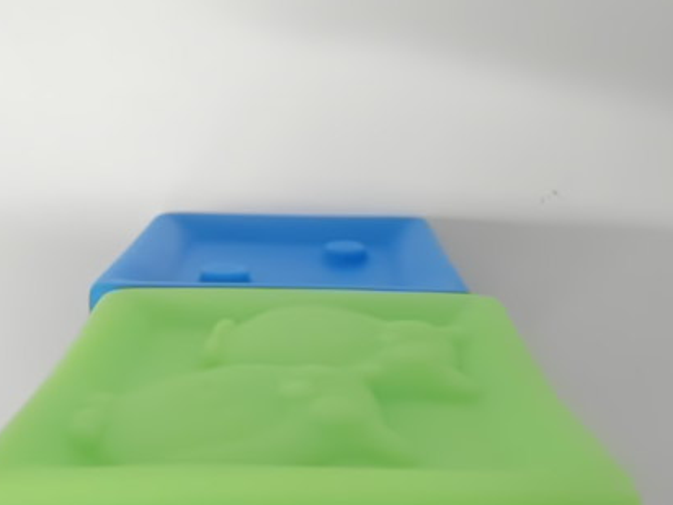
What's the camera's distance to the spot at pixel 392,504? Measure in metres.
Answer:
about 0.068 metres
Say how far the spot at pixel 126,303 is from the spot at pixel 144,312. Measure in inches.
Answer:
about 0.1 inches
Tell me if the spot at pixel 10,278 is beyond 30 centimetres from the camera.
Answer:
nope
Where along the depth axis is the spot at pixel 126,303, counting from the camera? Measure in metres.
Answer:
about 0.101 metres
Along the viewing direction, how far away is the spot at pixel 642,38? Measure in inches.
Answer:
about 6.3 inches
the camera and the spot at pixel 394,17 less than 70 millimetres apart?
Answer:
nope
